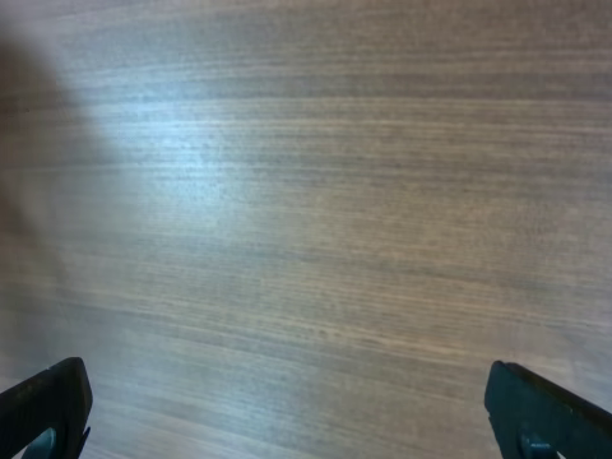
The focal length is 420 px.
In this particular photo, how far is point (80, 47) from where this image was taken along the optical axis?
0.292 m

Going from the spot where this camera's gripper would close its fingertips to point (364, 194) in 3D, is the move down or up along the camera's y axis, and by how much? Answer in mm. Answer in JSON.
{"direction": "up", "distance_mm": 55}

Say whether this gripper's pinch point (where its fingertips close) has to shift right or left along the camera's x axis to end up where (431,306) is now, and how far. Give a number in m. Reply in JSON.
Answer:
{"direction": "right", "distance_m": 0.075}

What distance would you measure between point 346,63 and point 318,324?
160 mm

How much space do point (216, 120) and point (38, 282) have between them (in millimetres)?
207

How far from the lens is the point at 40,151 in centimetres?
31.4

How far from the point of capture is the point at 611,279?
21.5cm

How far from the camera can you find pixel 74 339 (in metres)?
0.328

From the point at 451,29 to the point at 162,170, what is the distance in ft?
0.654

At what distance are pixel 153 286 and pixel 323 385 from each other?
0.457ft

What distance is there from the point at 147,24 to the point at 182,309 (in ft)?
0.645

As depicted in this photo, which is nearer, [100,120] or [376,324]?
[376,324]

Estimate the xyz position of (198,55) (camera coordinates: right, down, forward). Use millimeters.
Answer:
(-70, -113, 266)

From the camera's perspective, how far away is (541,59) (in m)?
0.212

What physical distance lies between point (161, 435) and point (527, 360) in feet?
0.862

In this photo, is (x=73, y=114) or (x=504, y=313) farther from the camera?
(x=73, y=114)

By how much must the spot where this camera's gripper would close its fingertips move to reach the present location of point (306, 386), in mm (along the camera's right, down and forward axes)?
(3, 69, 178)

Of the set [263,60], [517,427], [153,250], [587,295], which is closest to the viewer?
[517,427]

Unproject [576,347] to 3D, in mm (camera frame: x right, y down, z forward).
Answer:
(145, 63, 223)

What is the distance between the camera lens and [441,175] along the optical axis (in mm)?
232

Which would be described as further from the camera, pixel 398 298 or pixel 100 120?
pixel 100 120

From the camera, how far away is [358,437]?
0.266 metres

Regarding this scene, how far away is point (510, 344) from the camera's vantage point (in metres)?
0.233

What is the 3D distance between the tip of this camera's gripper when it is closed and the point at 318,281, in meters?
0.167

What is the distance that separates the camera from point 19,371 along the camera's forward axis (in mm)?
352

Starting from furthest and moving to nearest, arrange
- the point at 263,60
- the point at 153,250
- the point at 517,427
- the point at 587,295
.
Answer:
1. the point at 153,250
2. the point at 263,60
3. the point at 587,295
4. the point at 517,427

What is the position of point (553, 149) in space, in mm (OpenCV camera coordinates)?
(128, -41, 215)
